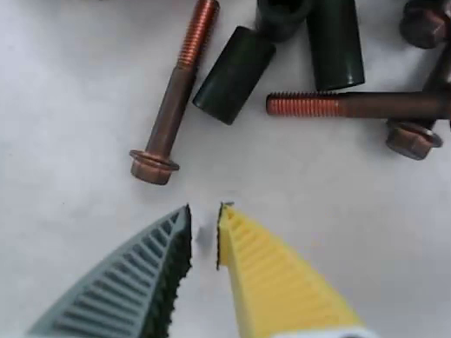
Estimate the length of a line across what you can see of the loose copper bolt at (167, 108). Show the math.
Physical span: about 6.5 cm
Edge pixels: (149, 182), (190, 19)
Apparent span = sqrt((190 - 149)^2 + (182 - 19)^2) = 168 px
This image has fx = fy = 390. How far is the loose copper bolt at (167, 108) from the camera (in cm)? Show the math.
Distance = focal length * physical span / apparent span = 390 * 6.5 / 168 = 15.1 cm
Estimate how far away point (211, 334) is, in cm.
16.4
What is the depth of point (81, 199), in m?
0.165
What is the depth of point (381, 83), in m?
0.154
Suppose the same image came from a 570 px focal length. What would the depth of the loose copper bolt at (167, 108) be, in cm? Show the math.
Distance = focal length * physical span / apparent span = 570 * 6.5 / 168 = 22.1 cm
